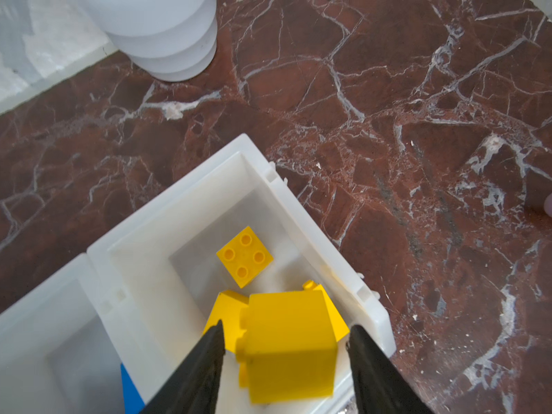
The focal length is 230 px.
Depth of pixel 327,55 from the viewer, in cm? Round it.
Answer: 27 cm.
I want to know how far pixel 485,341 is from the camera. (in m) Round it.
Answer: It's 0.20 m away.
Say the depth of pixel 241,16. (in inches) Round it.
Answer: It's 11 in away.
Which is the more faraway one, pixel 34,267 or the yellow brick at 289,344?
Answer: That's pixel 34,267.
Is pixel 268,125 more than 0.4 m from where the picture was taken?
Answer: no
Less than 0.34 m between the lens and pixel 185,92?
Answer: yes
